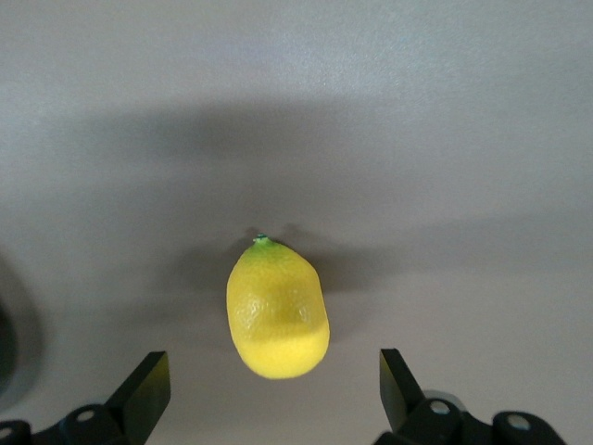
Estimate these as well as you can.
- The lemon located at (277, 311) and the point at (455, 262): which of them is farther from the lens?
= point at (455, 262)
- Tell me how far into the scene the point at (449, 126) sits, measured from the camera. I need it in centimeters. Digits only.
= 21.3
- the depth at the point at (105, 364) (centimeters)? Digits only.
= 27.8
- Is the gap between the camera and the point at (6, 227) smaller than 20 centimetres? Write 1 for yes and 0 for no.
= 0
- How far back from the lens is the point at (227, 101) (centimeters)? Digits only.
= 21.2
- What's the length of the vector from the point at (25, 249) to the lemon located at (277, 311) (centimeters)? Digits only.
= 18.9
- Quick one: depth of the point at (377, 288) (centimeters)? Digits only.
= 25.0
